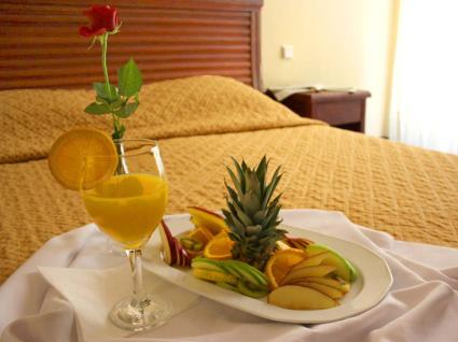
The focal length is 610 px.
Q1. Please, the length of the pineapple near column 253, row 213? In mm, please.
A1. 117 mm

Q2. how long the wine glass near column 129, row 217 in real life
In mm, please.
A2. 191 mm

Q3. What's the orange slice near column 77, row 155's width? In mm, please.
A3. 69 mm

